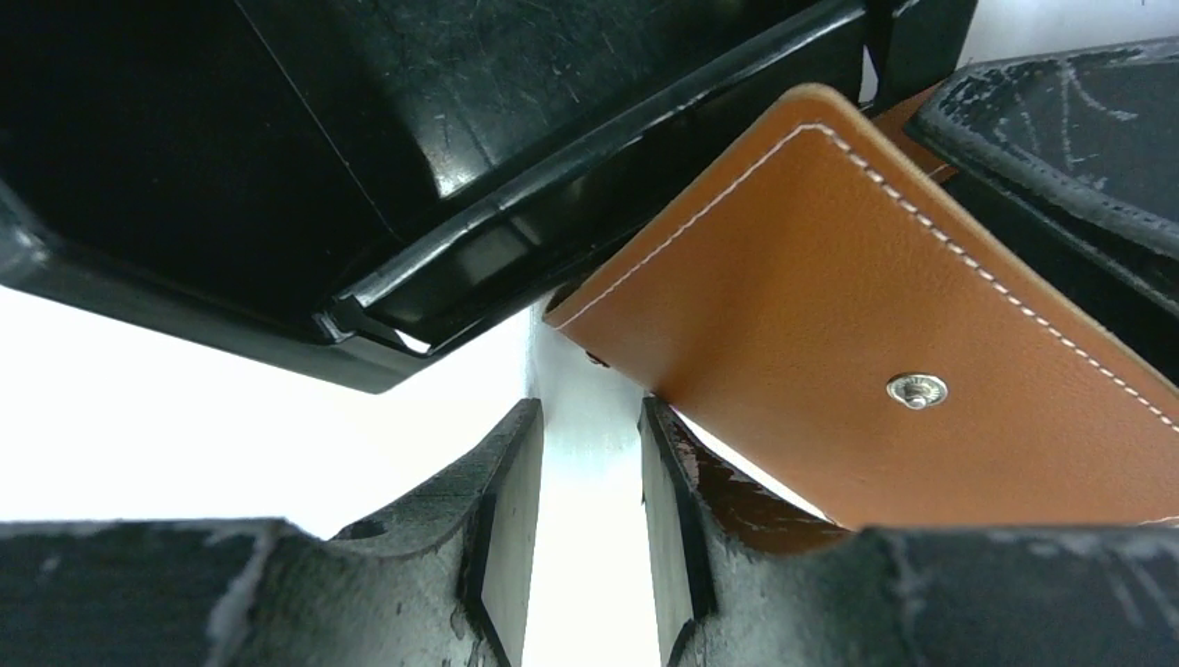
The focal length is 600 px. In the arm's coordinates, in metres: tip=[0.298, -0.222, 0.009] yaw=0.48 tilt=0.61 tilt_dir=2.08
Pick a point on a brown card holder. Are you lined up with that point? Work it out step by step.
Brown card holder: at (812, 284)
Going straight down, the gripper lands at: (591, 405)
Offset right in the picture: about 0.037 m
Offset up in the picture: about 0.039 m
Picture right, in the arm's axes = (cos(yaw), sin(yaw)) = (cos(0.48), sin(0.48)) = (0.887, 0.462)
Picture up, in the arm's axes = (-sin(yaw), cos(yaw)) = (-0.462, 0.887)
Move = offset right * picture right + offset up * picture up = 0.037 * (0.887, 0.462) + 0.039 * (-0.462, 0.887) = (0.015, 0.052) m
New position = tip + move = (0.298, -0.222) + (0.015, 0.052) = (0.313, -0.170) m
Distance to move = sqrt(0.015^2 + 0.052^2) = 0.054 m
Lined up (within 0.02 m)? 0.054 >= 0.02, so no
